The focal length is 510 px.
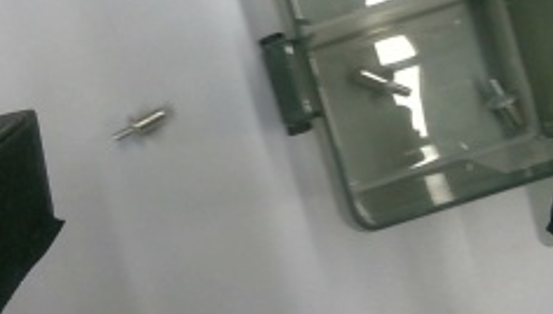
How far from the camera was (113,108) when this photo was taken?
0.162m

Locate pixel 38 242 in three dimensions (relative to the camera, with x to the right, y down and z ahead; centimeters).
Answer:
(-4.1, 1.5, 8.7)

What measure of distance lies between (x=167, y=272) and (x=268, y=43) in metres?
0.084

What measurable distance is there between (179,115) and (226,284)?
5.7 centimetres

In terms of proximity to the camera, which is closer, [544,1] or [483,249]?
[544,1]

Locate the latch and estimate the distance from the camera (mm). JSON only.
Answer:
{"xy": [291, 85], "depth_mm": 126}

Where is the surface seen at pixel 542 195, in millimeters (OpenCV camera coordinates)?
(84, 12, 163)

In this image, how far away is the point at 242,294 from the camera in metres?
0.168

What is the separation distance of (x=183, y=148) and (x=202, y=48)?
0.033 meters

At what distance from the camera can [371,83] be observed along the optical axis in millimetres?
159

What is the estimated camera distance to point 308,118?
127 millimetres

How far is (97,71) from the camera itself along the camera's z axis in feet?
0.527

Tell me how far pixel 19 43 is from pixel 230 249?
0.095m

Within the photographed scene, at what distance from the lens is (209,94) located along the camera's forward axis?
0.527ft

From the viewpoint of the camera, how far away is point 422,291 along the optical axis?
16.7 centimetres

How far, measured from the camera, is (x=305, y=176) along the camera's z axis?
16.3 centimetres

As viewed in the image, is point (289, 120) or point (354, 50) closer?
point (289, 120)
